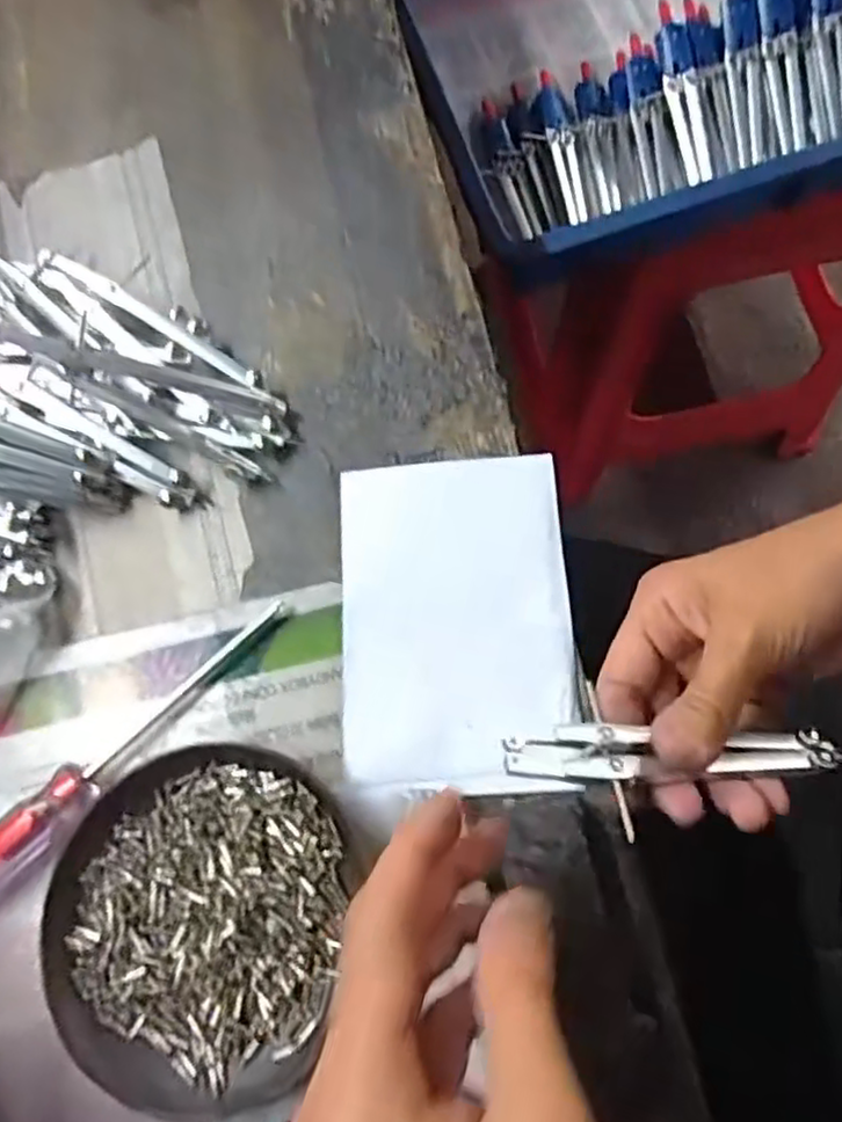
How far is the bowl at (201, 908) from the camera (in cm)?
29.4
